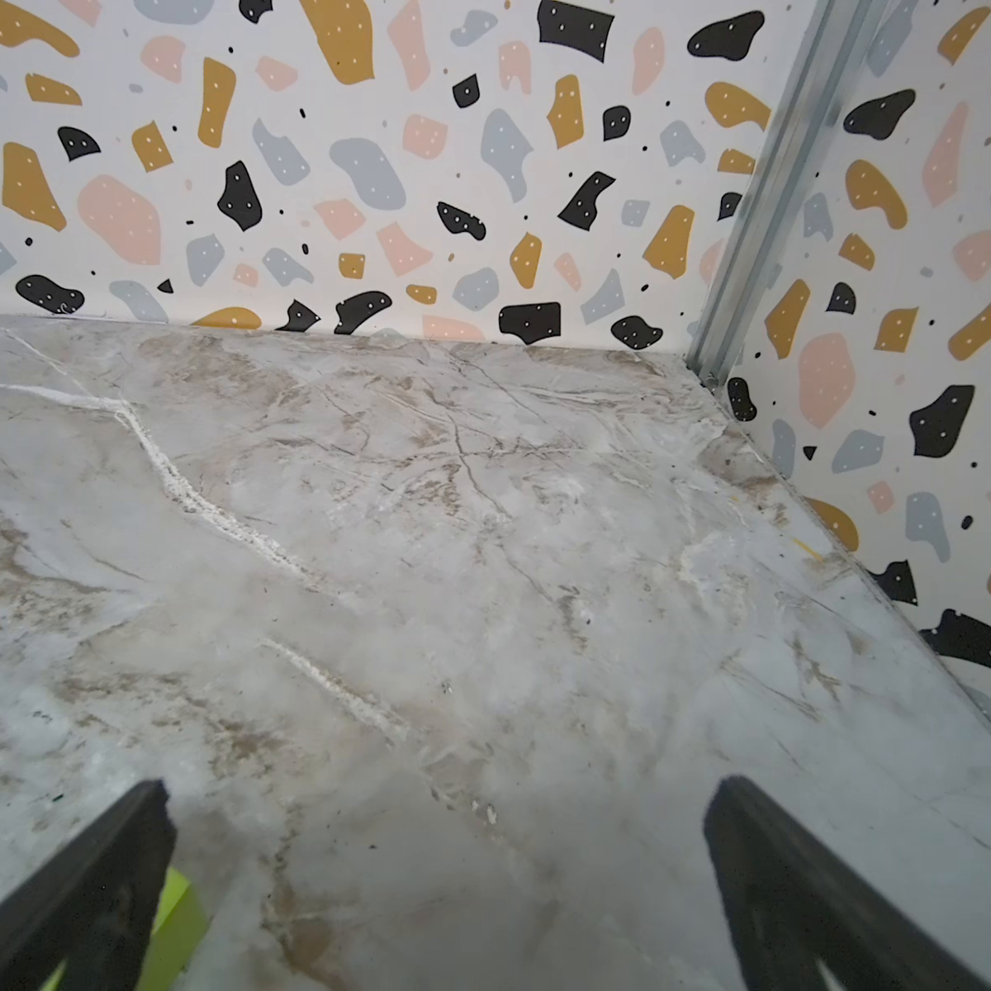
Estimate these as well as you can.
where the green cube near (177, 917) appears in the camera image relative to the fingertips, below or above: below
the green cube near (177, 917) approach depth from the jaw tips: 1.6 centimeters
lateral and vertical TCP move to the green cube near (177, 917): 6.3 centimeters to the left; 6.0 centimeters down
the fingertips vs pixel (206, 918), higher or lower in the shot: higher
